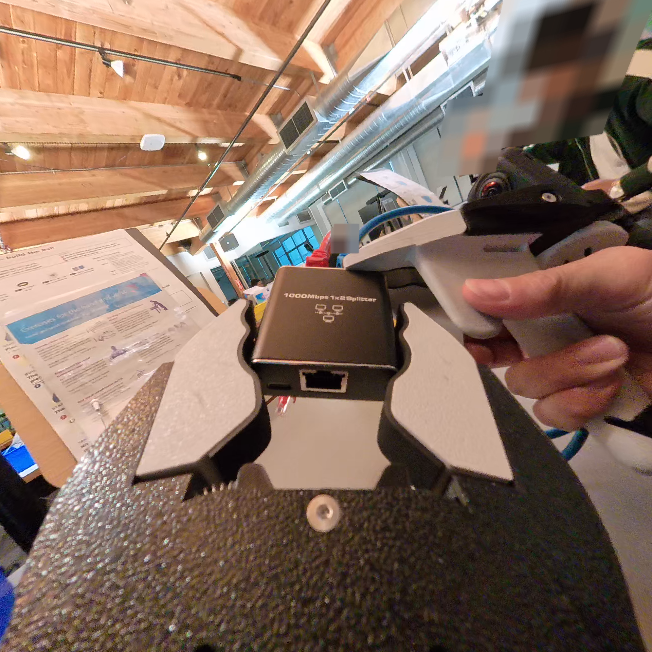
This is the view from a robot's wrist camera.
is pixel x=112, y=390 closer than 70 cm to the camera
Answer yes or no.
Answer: Yes.
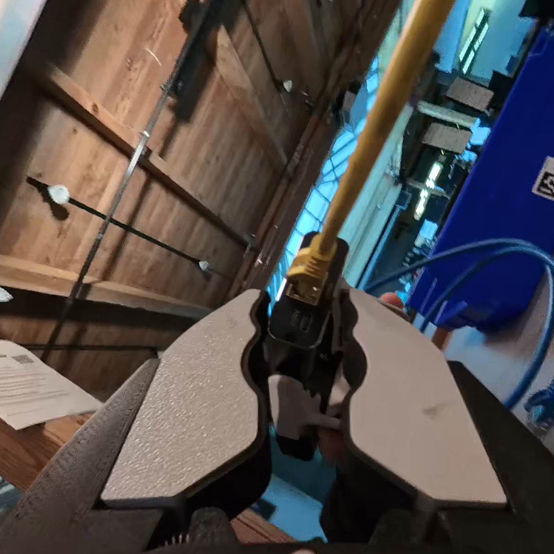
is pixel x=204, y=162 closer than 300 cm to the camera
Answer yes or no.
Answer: No.
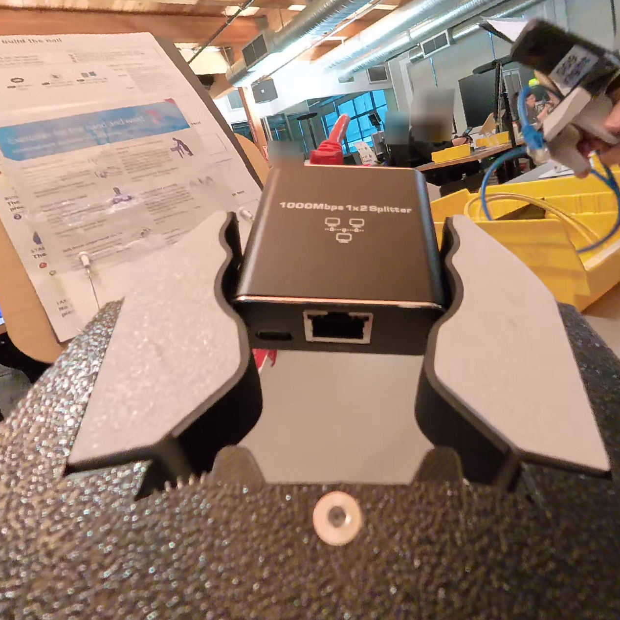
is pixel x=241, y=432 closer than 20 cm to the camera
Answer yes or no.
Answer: Yes.
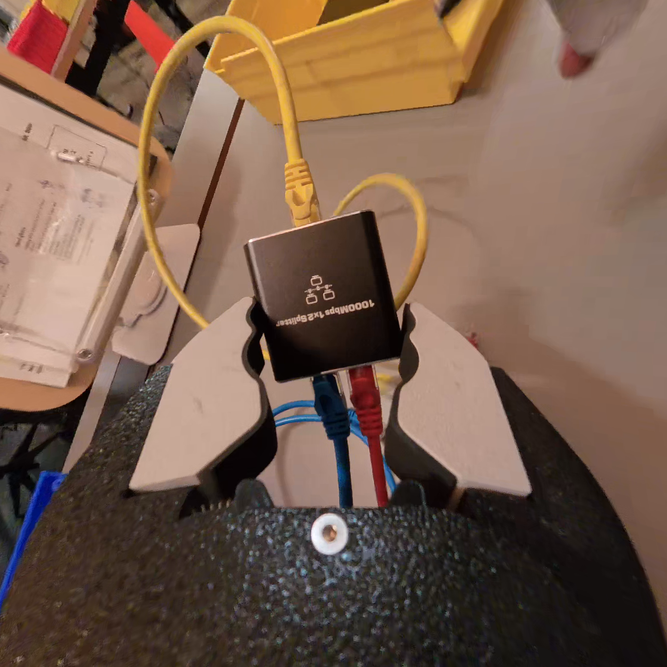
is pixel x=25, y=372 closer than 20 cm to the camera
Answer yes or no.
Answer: No.
